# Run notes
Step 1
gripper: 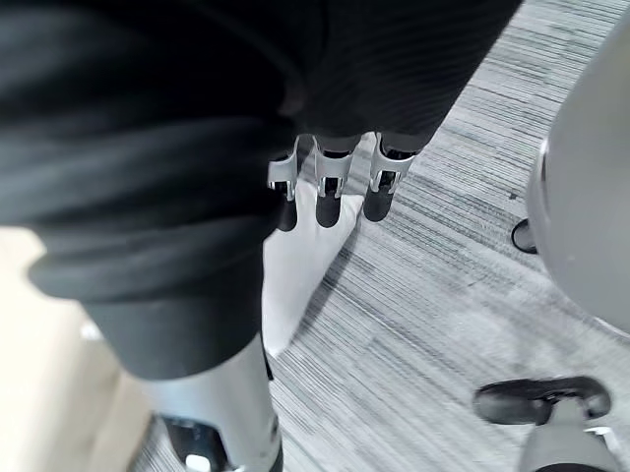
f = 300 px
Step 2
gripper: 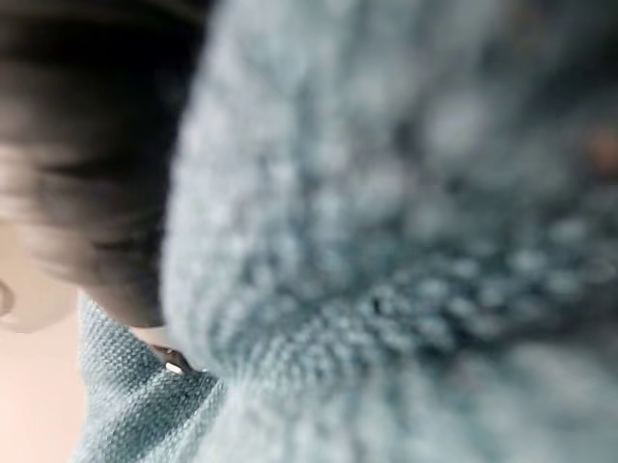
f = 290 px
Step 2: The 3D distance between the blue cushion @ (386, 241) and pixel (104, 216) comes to 6 cm.
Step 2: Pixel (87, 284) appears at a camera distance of 7 cm.
